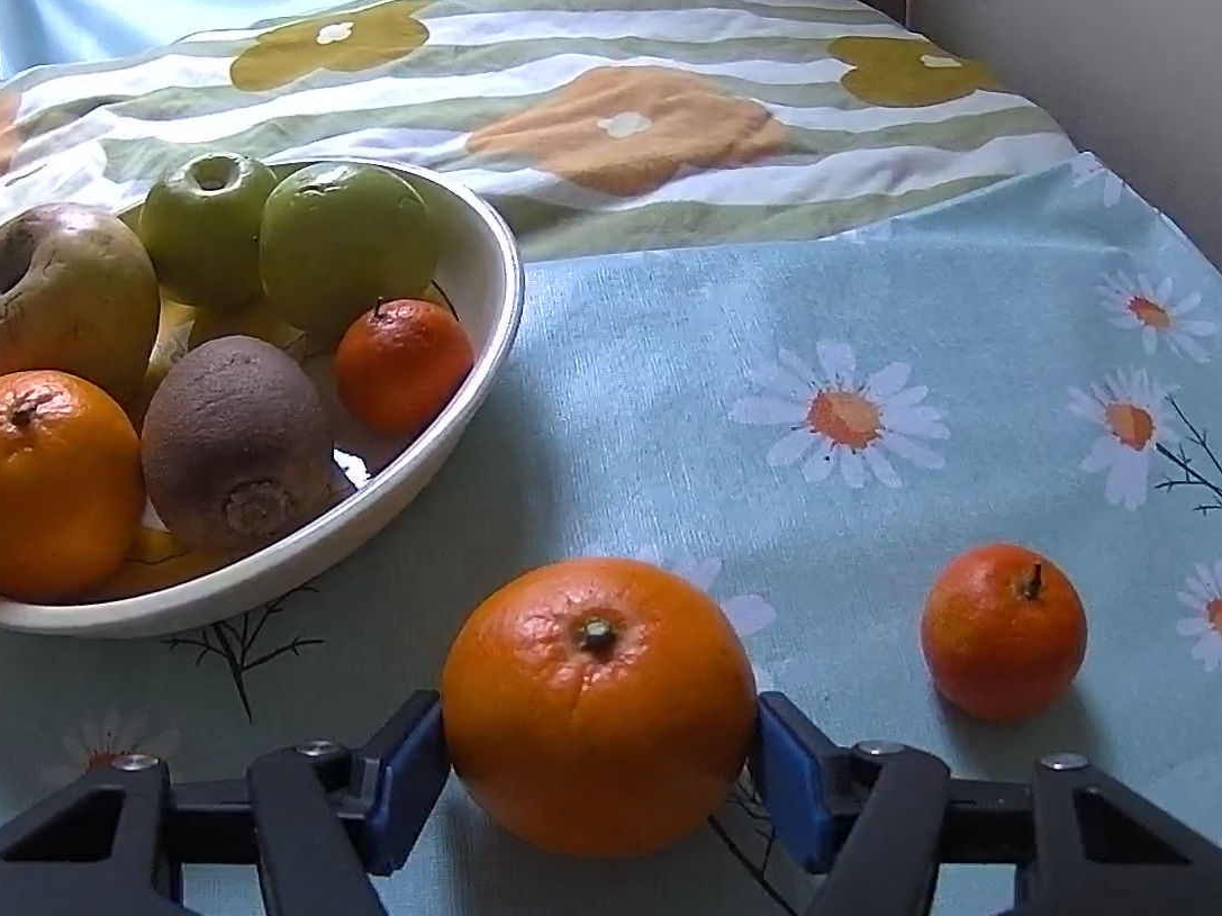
Query: Sweeping your eyes right to left across the picture, which one do you see second, the kiwi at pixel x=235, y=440 or the large round orange at pixel x=597, y=694? Format: JSON
Result: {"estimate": "the kiwi"}
Query: If you cut out the kiwi and the large round orange at pixel x=597, y=694 and pasted them in a row reversing their left-to-right order, which would be leftmost, the large round orange at pixel x=597, y=694 or the kiwi? Format: JSON
Result: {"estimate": "the large round orange"}
Query: With a gradient filter shading the upper part of the frame, which of the large round orange at pixel x=597, y=694 or the kiwi receives heavier shading? Format: JSON
Result: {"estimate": "the kiwi"}
Query: To bring the camera into contact with one of the large round orange at pixel x=597, y=694 or the kiwi, which needs more travel? Format: JSON
Result: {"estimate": "the kiwi"}
Query: With one ping from a sonar on the camera, would it pick up the echo off the kiwi after the one off the large round orange at pixel x=597, y=694? Format: JSON
Result: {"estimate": "yes"}
